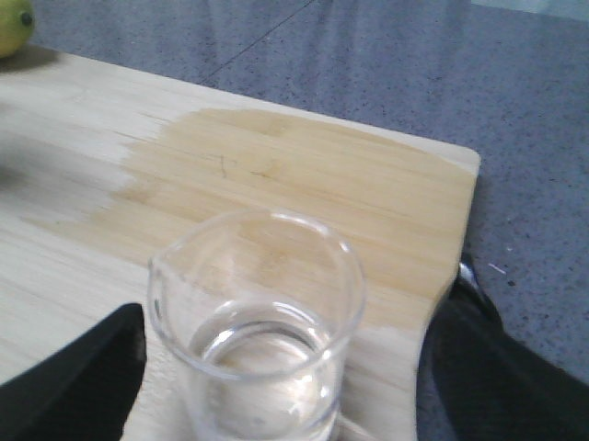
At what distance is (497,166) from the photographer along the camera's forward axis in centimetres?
27.4

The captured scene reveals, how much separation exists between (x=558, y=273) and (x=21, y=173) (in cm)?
26.4

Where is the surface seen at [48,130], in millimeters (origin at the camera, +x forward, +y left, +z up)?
(258, 142, 45)

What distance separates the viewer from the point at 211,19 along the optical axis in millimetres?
455

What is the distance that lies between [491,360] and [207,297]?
0.344ft

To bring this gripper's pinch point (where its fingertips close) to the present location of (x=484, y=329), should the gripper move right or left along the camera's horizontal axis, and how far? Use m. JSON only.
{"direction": "right", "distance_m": 0.040}

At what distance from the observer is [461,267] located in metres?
0.193

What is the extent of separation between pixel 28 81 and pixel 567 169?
0.348 meters

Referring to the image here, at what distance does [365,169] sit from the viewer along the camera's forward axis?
238 mm

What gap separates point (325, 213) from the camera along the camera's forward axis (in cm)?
21.0

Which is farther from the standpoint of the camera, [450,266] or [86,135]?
[86,135]

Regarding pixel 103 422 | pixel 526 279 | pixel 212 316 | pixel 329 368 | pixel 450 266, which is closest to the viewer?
pixel 103 422

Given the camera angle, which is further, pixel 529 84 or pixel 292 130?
pixel 529 84

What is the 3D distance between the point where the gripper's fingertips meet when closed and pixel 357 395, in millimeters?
43

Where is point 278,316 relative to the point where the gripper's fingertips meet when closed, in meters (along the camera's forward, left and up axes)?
(0.048, 0.008, -0.007)

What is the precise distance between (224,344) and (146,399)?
2.8 centimetres

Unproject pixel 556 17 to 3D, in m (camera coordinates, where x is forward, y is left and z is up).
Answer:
(0.486, -0.277, 0.207)

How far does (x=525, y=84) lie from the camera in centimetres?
36.2

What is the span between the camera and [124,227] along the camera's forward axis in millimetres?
200

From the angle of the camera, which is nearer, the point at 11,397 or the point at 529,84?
the point at 11,397

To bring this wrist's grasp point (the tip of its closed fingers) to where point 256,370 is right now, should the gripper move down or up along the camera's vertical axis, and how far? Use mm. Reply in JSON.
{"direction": "down", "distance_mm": 19}

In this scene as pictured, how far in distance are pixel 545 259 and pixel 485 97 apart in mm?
167

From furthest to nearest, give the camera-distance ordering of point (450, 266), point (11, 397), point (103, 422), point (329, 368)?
point (450, 266)
point (329, 368)
point (103, 422)
point (11, 397)

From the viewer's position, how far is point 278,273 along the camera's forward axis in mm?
181

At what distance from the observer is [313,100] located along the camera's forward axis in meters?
0.332

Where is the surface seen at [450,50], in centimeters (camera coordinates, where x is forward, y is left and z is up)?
(41.1, -13.8, 14.6)

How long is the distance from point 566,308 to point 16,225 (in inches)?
9.51
